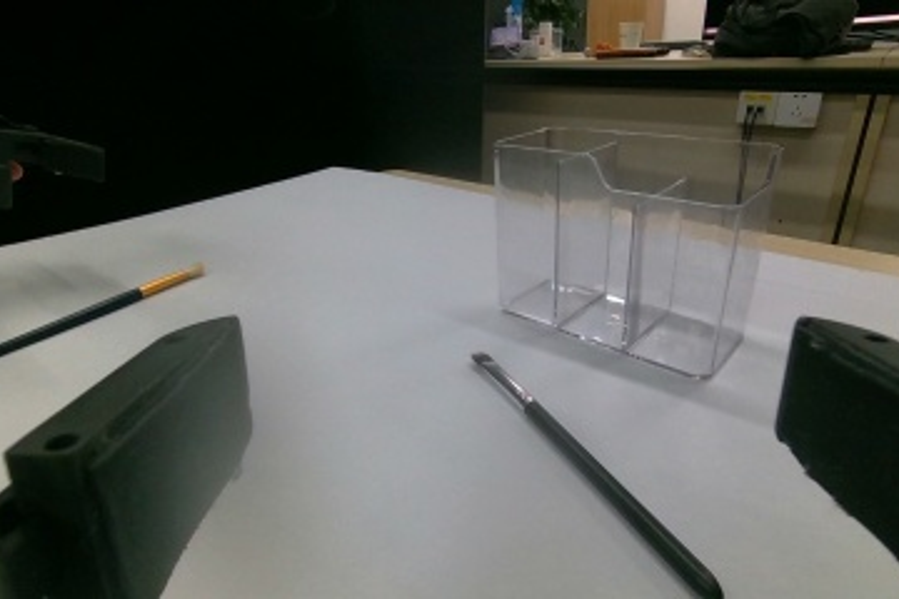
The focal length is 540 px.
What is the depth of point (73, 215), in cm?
111.3
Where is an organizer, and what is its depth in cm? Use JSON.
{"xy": [633, 208], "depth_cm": 24.5}
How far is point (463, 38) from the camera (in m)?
1.346
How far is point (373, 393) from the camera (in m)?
0.265
